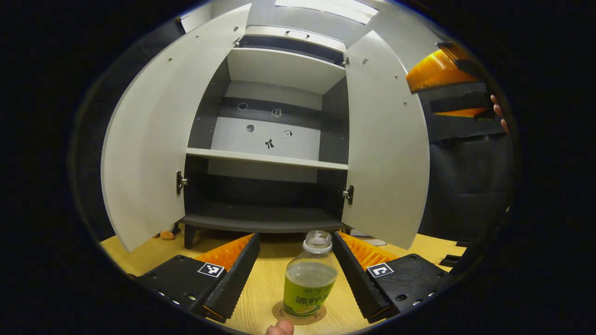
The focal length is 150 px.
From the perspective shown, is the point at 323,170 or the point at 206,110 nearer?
the point at 206,110

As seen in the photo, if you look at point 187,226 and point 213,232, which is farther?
point 213,232

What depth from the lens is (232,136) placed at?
562 mm

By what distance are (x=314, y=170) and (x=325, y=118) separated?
26.9 centimetres

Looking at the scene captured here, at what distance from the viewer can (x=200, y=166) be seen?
42.2cm

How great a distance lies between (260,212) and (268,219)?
0.069m

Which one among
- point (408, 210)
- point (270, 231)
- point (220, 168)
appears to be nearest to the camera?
point (408, 210)

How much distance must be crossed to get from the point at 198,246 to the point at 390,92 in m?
0.709

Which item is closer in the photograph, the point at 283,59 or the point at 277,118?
the point at 283,59

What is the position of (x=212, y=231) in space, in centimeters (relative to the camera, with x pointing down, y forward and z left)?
(25.5, 44.1, 32.6)

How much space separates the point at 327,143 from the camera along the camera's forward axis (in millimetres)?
602

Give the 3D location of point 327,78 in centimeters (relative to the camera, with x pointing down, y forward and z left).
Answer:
(-44.6, 52.8, -11.1)

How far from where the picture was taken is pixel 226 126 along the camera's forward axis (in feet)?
1.803

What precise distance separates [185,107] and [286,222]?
0.436 meters

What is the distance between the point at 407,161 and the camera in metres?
0.239

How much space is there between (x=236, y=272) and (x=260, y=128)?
0.606 metres

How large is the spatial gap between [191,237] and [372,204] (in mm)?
486

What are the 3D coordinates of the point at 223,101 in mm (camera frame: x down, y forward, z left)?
(-341, 530, 340)

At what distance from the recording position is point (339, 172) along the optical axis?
0.486 metres

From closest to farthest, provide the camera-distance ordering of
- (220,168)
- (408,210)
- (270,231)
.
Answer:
(408,210), (270,231), (220,168)

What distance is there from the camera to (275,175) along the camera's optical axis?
1.996ft

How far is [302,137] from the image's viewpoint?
0.657 m

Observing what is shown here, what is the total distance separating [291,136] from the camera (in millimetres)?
641
